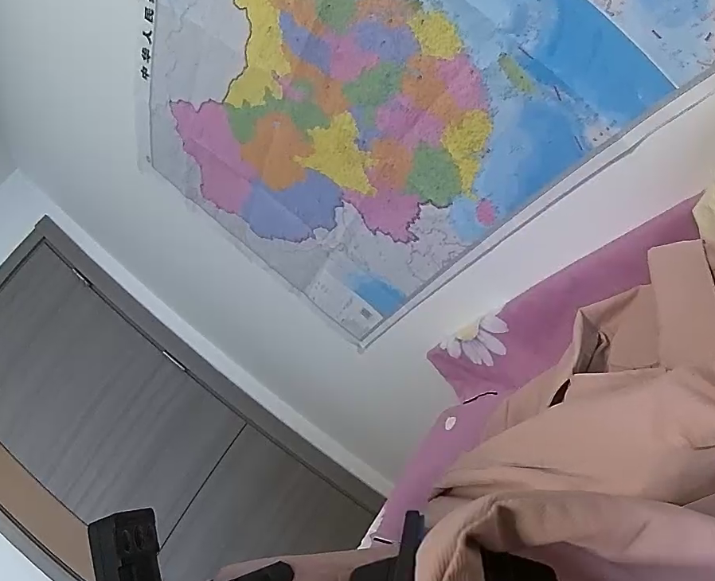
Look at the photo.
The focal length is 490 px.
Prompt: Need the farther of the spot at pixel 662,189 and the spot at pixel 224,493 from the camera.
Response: the spot at pixel 224,493

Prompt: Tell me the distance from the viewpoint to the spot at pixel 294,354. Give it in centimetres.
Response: 124.4 cm

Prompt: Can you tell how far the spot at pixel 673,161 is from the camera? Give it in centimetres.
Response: 34.8 cm

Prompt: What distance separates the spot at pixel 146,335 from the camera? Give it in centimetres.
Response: 161.7 cm

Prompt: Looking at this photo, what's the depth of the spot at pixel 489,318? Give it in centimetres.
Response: 64.2 cm

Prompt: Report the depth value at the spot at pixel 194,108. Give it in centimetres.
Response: 72.9 cm

